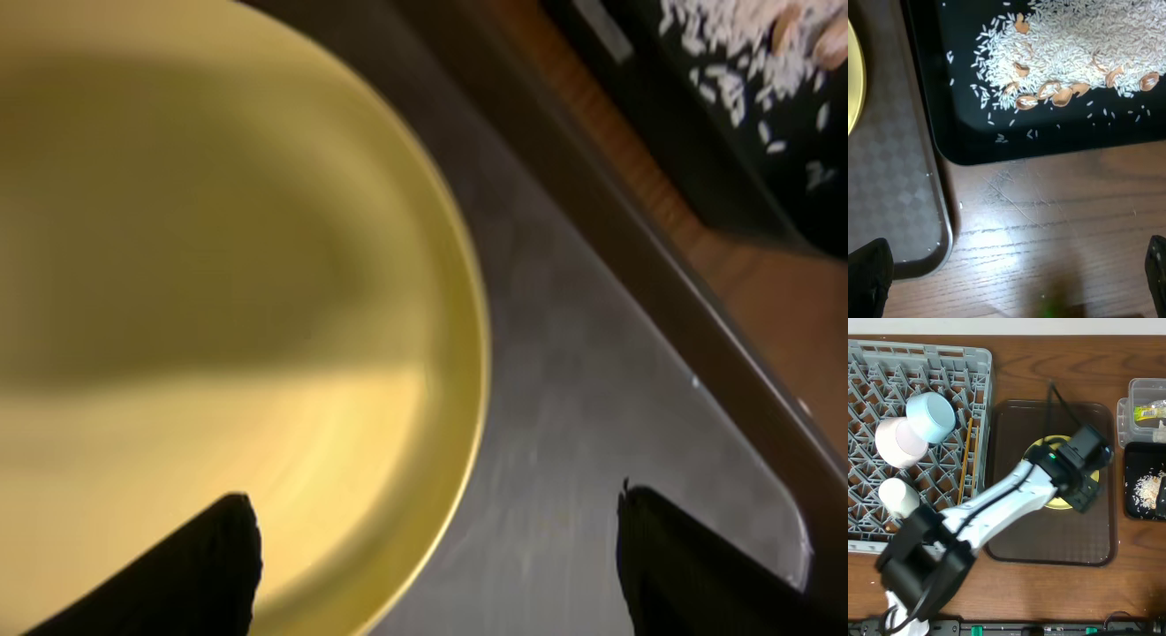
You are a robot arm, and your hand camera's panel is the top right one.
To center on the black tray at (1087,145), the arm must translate right.
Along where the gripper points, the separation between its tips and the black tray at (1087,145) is 162 millimeters.
